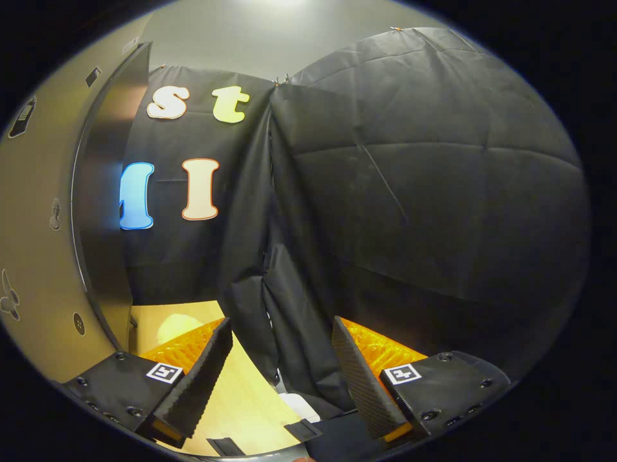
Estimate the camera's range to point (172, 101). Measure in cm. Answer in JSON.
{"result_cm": 57.6}
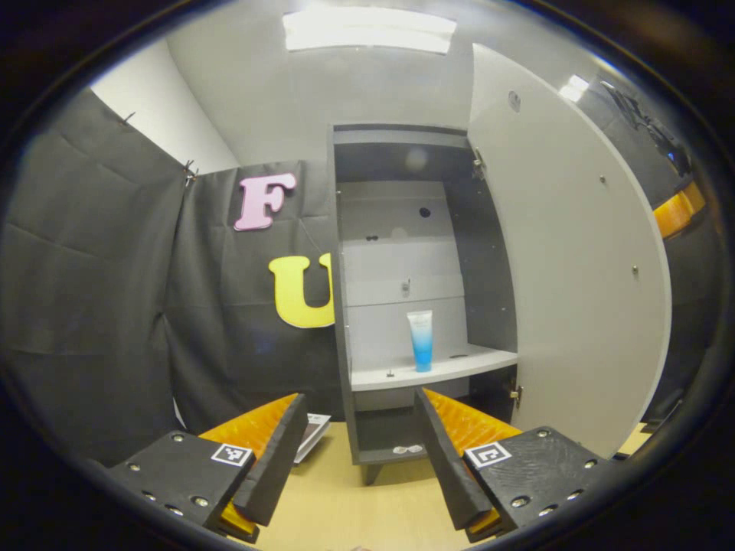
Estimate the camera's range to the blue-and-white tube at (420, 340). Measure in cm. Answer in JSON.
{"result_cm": 47.7}
